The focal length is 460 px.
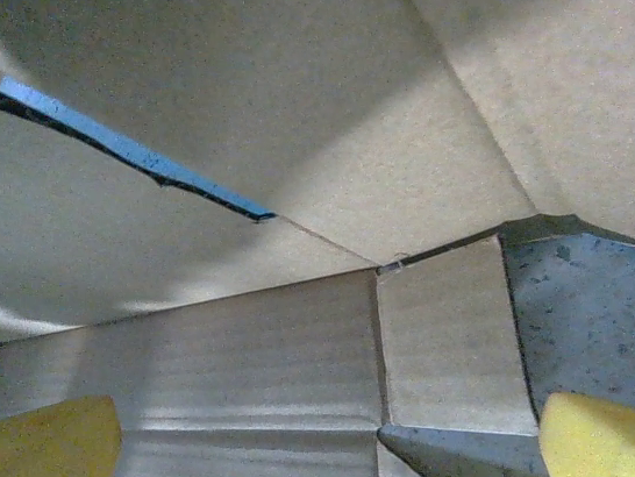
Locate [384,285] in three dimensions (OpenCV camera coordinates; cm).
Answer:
(2.1, 1.4, 13.9)

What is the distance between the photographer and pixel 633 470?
65 millimetres

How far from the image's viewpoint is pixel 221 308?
179 millimetres

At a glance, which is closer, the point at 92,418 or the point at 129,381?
the point at 92,418

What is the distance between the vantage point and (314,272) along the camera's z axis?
14.3cm

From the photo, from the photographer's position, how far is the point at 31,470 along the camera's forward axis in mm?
67

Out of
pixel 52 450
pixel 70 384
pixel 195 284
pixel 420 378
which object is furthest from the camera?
pixel 70 384

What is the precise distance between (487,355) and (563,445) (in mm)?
37

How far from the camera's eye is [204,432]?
173 millimetres

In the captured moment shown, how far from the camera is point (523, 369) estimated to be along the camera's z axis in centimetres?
11.5

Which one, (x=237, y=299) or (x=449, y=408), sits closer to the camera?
(x=449, y=408)

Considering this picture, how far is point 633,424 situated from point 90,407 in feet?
0.312

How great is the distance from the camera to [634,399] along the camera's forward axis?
0.332 ft

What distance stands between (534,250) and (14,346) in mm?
297

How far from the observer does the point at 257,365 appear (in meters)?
0.164

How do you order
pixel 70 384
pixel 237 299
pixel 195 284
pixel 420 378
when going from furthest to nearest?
1. pixel 70 384
2. pixel 237 299
3. pixel 195 284
4. pixel 420 378

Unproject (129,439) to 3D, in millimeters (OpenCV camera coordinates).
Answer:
(-83, 89, 198)

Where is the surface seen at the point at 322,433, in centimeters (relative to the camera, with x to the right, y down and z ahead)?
(0.2, 6.3, 14.5)

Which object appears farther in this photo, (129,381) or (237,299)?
(129,381)

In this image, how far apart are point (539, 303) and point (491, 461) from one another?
43mm

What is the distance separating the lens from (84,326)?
0.736 ft

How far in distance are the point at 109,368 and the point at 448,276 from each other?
0.169 m
